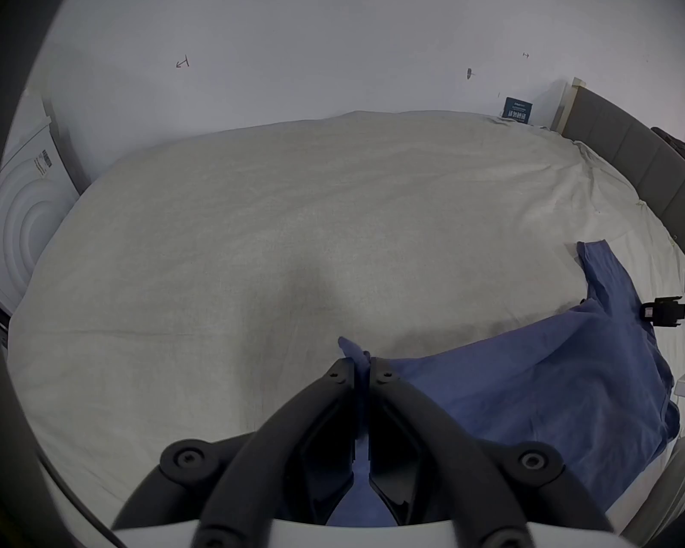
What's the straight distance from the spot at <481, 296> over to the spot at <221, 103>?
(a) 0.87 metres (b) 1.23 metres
a
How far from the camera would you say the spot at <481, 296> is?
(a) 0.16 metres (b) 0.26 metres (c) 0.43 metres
b
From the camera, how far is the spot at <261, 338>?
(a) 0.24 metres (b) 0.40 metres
a
